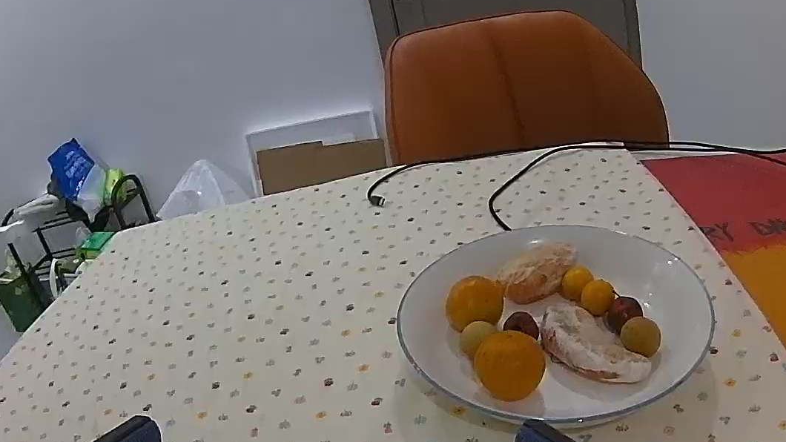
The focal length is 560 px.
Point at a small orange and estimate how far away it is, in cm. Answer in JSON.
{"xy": [477, 299], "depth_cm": 35.9}
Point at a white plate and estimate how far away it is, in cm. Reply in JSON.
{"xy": [638, 266], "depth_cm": 35.6}
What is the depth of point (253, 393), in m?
0.384
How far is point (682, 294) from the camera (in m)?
0.312
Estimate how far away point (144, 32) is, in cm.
172.2
